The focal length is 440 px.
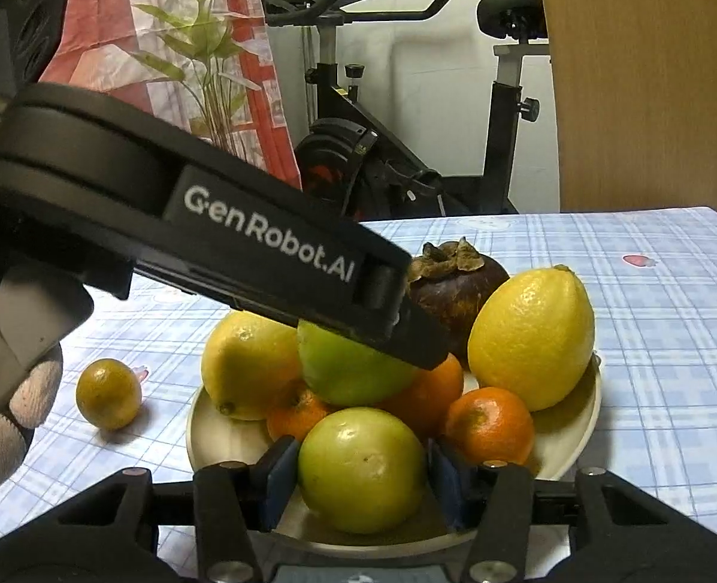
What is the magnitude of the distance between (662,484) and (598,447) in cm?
3.5

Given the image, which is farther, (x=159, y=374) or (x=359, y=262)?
(x=159, y=374)

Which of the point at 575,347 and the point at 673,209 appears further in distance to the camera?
the point at 673,209

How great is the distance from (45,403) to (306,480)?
75mm

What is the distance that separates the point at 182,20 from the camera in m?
0.92

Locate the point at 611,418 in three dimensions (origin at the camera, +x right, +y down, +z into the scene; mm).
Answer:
(116, 56, 174)

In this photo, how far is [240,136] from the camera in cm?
113.6

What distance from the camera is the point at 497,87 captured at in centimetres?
85.3

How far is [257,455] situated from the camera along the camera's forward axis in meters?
0.19

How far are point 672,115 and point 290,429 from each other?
535 mm

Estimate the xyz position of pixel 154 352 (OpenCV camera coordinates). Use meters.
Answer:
(-0.156, 0.044, 0.313)

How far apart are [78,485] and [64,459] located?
3.3cm

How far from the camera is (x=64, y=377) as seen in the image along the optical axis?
12.04 inches

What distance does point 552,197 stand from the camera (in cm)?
115.6

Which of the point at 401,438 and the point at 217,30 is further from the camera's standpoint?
the point at 217,30

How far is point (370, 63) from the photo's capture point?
1.39m

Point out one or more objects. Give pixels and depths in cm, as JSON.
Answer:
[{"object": "yellow-green apple", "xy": [361, 479], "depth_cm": 11.2}, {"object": "small greenish-orange citrus", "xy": [109, 395], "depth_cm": 22.0}]

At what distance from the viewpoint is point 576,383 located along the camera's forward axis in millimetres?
166
